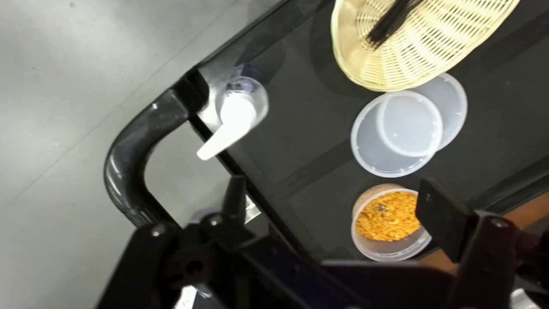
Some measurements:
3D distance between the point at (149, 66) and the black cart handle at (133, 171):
93.1 centimetres
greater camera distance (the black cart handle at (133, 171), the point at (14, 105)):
The point at (14, 105)
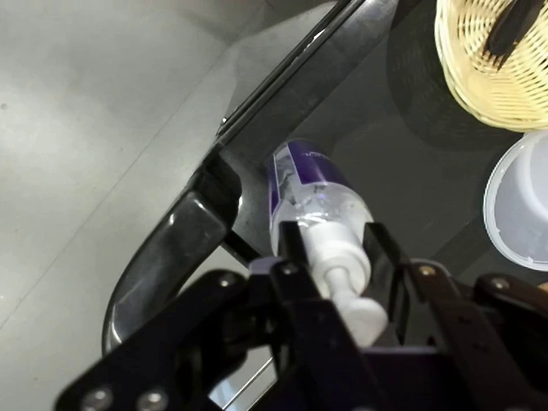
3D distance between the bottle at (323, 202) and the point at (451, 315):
8.8 centimetres
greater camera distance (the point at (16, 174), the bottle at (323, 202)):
The point at (16, 174)
